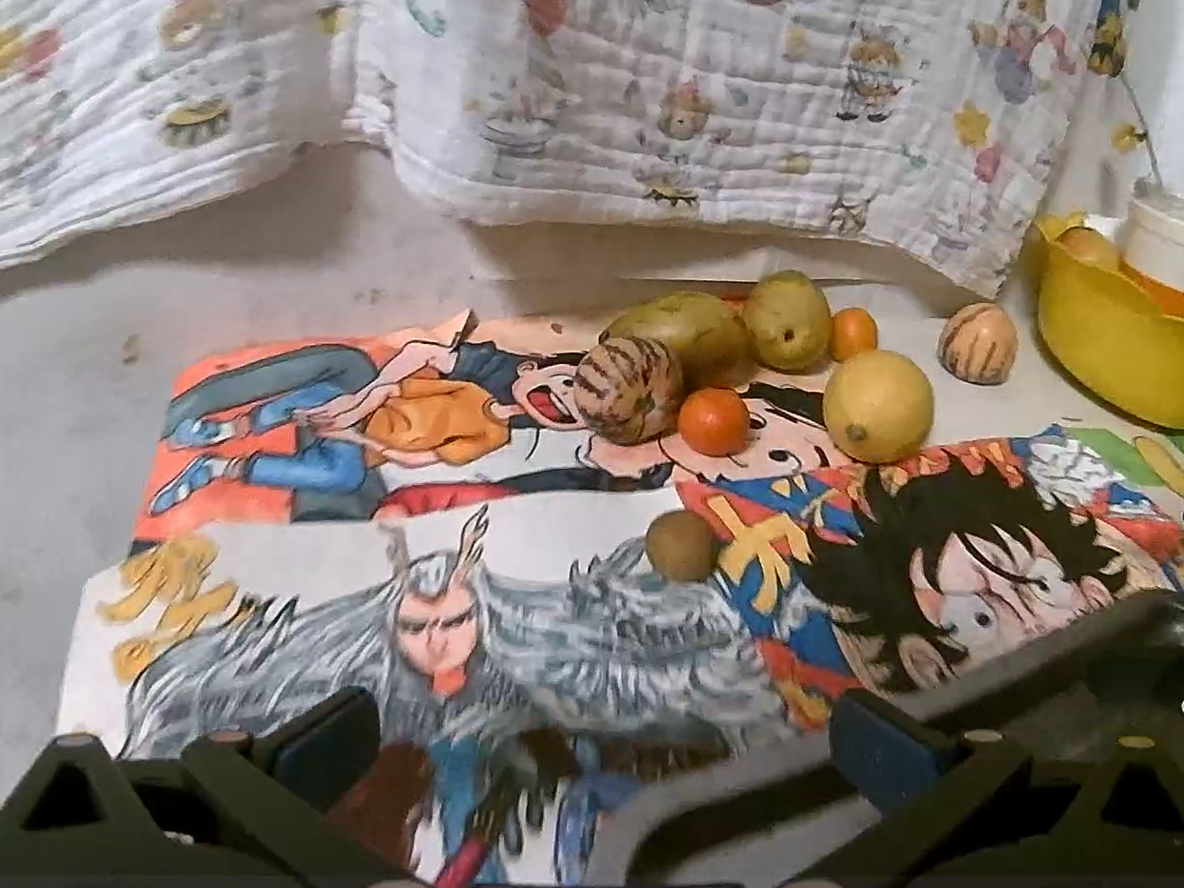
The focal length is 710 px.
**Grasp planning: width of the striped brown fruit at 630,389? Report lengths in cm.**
Approximately 5.1cm

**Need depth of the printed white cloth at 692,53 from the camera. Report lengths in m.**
Approximately 0.297m

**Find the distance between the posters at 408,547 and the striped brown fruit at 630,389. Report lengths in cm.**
Approximately 11.9cm

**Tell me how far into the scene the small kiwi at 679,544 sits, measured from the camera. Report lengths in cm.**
Approximately 26.1cm

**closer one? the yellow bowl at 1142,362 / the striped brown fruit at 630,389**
The striped brown fruit

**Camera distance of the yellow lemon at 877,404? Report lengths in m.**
Approximately 0.308m

